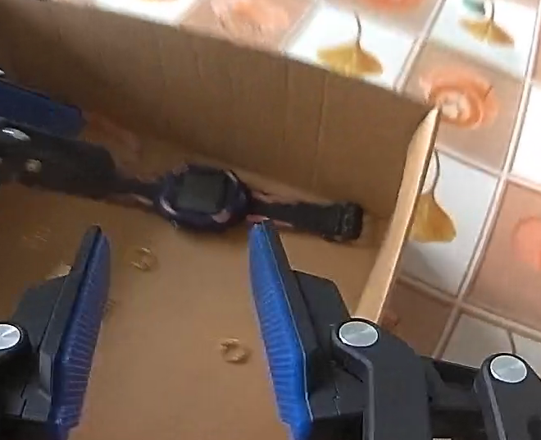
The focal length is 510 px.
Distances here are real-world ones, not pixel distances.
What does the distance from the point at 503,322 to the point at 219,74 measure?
22.1cm

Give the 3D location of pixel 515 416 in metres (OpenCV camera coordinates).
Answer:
(0.040, 0.033, 0.070)

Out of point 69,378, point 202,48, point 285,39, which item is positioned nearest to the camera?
point 69,378

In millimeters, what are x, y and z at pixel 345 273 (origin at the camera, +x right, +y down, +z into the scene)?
(45, 32, 297)

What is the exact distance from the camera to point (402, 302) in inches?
11.44

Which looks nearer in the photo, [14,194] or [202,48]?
[202,48]

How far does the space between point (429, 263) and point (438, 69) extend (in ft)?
0.53

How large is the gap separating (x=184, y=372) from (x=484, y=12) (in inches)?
14.85

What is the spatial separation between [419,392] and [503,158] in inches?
11.76

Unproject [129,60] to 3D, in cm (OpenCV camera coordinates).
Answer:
(-8.2, -9.2, 27.5)

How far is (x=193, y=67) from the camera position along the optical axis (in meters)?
0.26

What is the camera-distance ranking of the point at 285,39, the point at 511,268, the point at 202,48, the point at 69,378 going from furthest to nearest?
the point at 285,39, the point at 511,268, the point at 202,48, the point at 69,378

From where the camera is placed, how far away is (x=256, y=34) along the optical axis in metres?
0.39

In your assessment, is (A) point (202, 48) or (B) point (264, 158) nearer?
(A) point (202, 48)

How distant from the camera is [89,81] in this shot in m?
0.31

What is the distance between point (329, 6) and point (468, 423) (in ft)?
1.29

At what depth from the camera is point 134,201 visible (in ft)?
1.04

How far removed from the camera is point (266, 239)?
0.12 m

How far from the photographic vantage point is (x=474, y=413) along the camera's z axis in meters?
0.08

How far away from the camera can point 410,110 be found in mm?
227

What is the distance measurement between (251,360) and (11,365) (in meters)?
0.21

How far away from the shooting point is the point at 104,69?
291 millimetres
